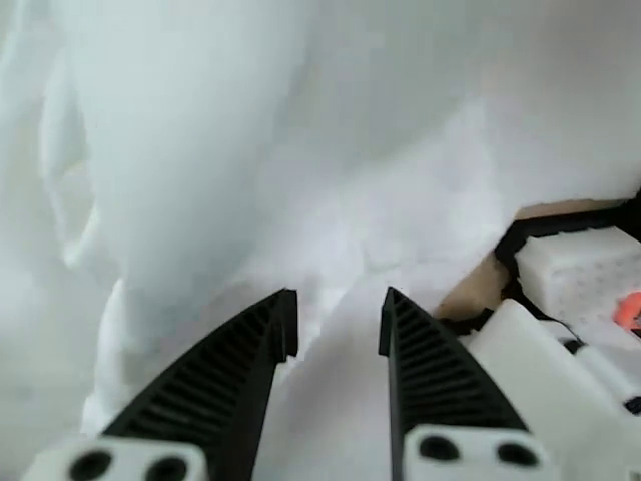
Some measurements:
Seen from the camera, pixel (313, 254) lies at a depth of 151 mm.
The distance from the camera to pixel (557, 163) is 164 mm.
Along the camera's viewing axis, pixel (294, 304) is 132 mm out.
